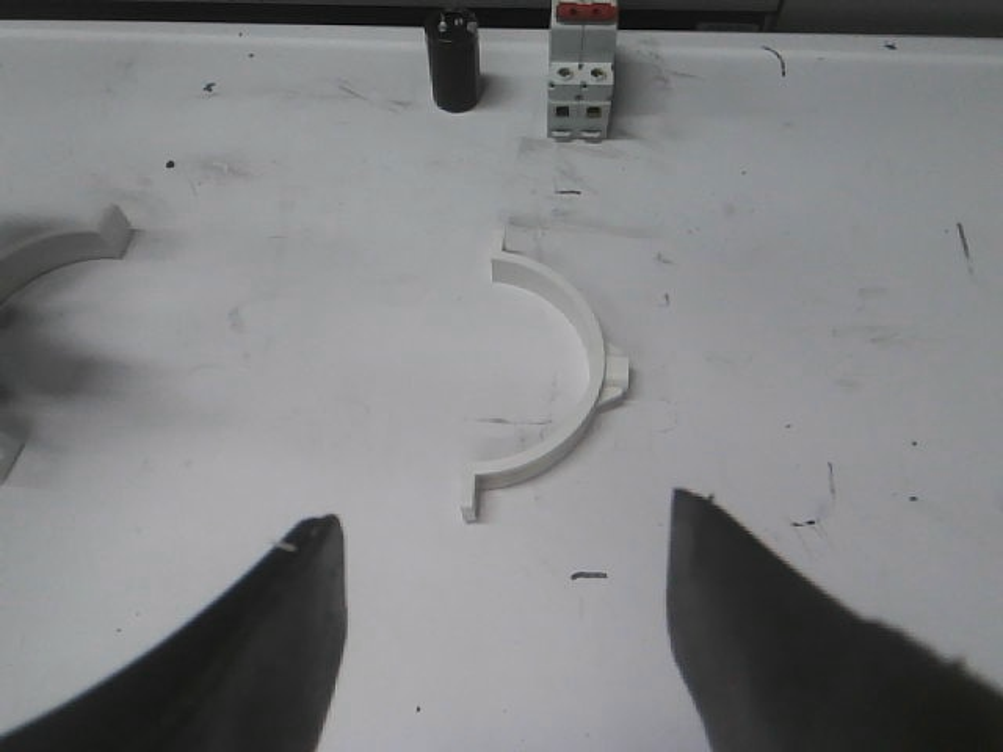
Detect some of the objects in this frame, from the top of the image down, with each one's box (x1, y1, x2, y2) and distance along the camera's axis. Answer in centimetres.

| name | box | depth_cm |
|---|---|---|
| white circuit breaker | [547, 0, 617, 141] | 41.0 |
| black cylinder | [425, 9, 480, 113] | 43.2 |
| white curved plastic part | [0, 205, 133, 483] | 41.8 |
| white curved plastic part | [461, 251, 628, 523] | 38.1 |

